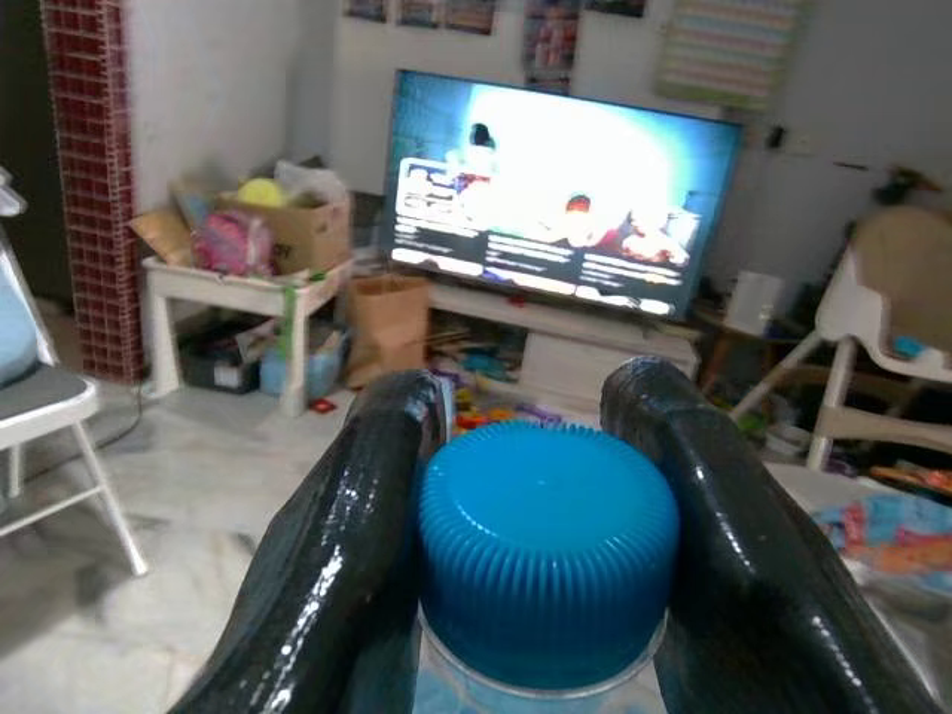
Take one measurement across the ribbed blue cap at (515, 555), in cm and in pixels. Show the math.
Physical size: about 2.7 cm
Opposite edges: (426, 555), (674, 555)
Size in pixels = 674 - 426 = 248 px
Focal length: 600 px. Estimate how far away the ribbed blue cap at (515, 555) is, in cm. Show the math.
Distance = focal length * physical size / size in pixels = 600 * 2.7 / 248 = 6.5 cm
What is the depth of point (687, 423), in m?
0.076
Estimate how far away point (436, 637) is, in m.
0.068
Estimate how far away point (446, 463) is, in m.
0.073
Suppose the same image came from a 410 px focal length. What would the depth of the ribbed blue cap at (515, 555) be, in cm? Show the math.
Distance = focal length * physical size / size in pixels = 410 * 2.7 / 248 = 4.5 cm
